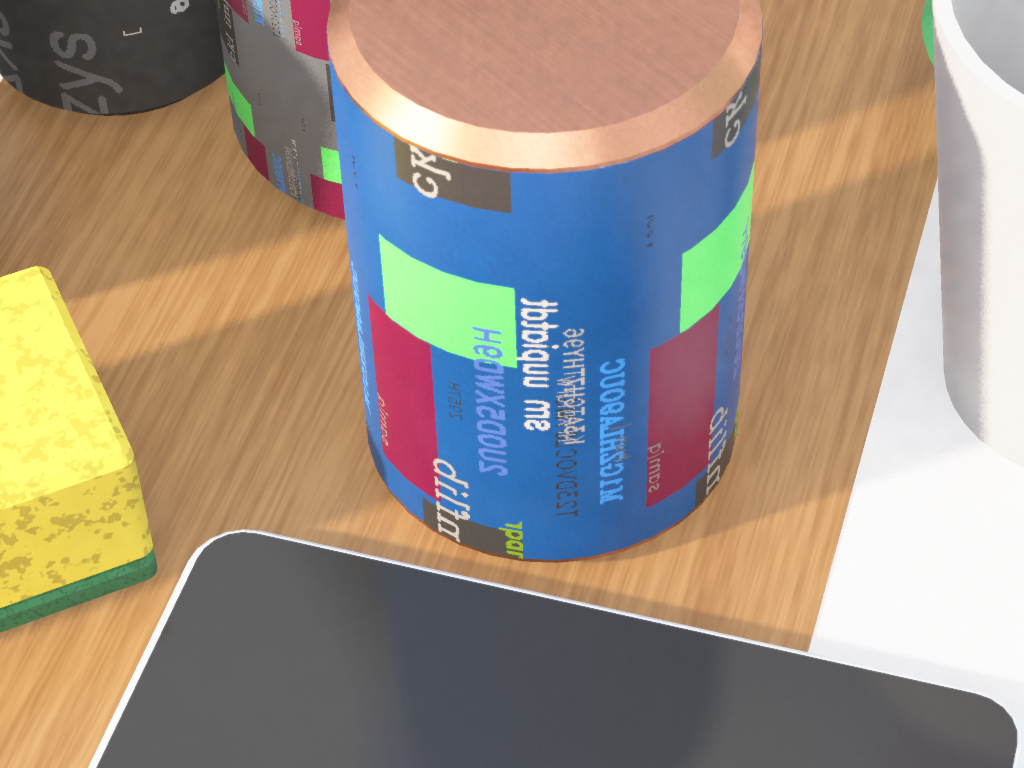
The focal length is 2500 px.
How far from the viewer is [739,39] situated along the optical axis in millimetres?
416

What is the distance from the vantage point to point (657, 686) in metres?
0.451

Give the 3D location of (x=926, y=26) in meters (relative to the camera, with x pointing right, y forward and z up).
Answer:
(0.092, 0.554, 0.079)

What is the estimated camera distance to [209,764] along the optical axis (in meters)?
0.442

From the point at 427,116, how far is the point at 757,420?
0.421 ft

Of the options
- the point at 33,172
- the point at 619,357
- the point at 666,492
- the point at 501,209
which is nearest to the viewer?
the point at 501,209

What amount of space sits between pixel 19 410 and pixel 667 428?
0.392 ft

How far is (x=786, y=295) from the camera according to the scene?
1.731ft

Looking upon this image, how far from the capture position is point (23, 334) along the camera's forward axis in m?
0.475

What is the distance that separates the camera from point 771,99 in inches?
22.41

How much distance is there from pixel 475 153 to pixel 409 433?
0.079m

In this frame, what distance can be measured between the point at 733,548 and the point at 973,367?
0.058m

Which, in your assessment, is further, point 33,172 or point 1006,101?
point 33,172

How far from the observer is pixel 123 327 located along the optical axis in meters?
0.526

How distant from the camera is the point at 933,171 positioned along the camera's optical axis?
552 mm

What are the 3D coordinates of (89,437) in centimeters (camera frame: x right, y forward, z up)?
(-7.7, 45.7, -1.0)

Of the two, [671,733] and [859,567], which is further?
[859,567]
